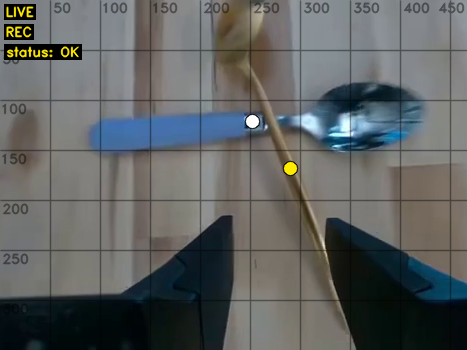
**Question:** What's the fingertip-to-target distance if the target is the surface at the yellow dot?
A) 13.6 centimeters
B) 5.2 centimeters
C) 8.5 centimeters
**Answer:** B)

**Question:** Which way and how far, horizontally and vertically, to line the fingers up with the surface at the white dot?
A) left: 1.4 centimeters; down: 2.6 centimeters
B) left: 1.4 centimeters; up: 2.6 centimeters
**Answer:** B)

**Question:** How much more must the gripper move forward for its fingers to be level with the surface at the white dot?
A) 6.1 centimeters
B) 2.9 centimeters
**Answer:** A)

